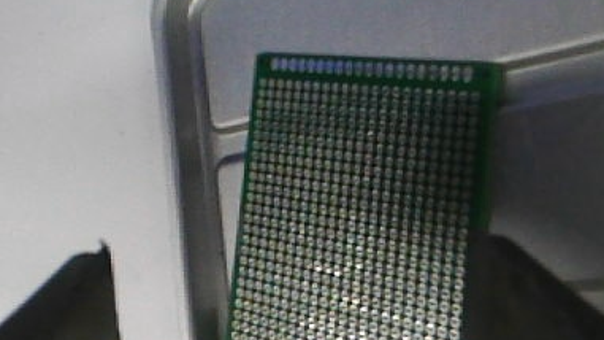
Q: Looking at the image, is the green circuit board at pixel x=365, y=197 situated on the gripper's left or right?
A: Right, no doubt.
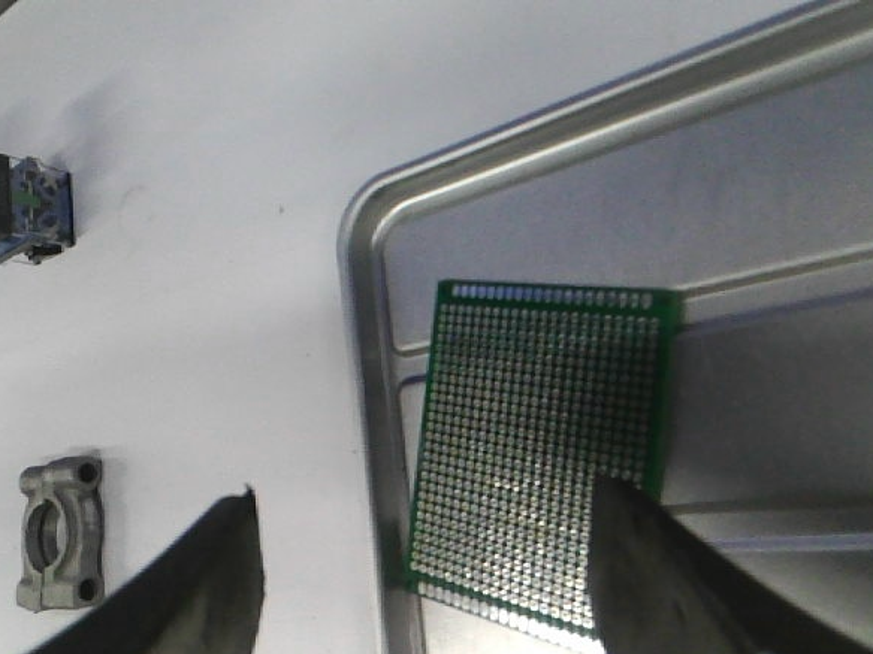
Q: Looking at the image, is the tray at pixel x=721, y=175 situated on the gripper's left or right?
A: Right, no doubt.
